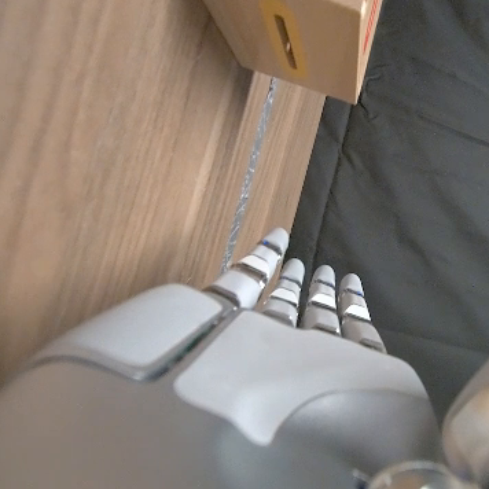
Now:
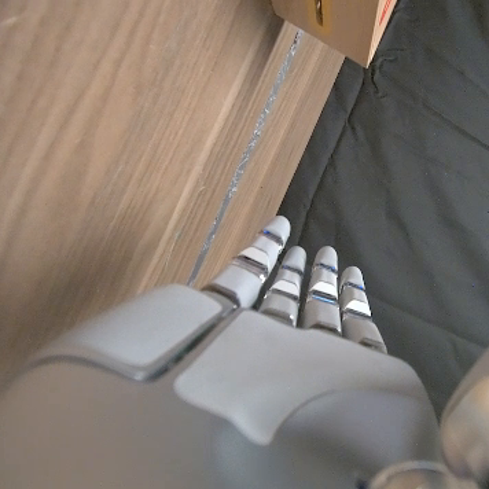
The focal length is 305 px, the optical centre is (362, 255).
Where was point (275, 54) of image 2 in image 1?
[249, 109]
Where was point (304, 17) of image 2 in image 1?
[274, 63]
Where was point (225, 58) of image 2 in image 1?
[187, 133]
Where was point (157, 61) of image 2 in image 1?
[88, 168]
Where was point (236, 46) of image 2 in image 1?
[200, 112]
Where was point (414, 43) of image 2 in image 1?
[397, 56]
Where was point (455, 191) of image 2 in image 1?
[467, 200]
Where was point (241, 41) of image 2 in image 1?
[204, 107]
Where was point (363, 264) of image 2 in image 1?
[382, 298]
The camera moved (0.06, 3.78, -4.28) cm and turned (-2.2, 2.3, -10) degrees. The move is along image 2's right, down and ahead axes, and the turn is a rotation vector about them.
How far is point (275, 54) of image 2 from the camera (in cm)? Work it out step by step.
Same point in image 1: (249, 109)
Lens distortion: small, but non-square pixels can throw off triangulation
Depth by eye: about 28.1 cm
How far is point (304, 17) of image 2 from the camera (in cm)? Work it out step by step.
Same point in image 1: (274, 63)
Lens distortion: small, but non-square pixels can throw off triangulation
Depth by eye: about 23.6 cm
